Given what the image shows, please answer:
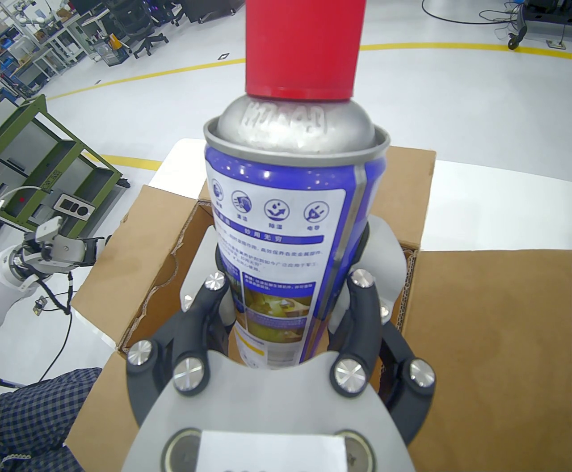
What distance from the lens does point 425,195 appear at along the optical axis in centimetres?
22.2

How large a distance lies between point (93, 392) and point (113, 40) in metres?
5.022

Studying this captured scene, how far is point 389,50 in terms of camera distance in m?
1.541

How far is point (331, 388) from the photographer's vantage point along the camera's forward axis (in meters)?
0.055

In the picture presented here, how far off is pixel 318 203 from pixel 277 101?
3.2 cm

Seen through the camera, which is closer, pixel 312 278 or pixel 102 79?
pixel 312 278

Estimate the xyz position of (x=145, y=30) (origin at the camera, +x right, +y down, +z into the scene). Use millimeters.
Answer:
(-2088, -3128, 3120)

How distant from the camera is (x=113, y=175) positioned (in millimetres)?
1578

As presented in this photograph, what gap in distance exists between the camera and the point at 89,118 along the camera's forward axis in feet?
8.845

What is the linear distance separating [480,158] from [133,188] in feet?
7.648

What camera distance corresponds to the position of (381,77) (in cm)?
144.4

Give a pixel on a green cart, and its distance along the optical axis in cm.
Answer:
(88,175), 164.7 cm

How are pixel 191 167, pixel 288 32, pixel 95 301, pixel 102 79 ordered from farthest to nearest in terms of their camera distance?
pixel 102 79 > pixel 191 167 > pixel 95 301 > pixel 288 32

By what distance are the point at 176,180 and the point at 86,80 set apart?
16.242 feet

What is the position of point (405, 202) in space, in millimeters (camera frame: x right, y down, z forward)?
(138, -27, 226)

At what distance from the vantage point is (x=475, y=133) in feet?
3.492

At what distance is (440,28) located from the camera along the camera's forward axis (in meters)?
1.497

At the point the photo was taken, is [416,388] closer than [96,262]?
Yes
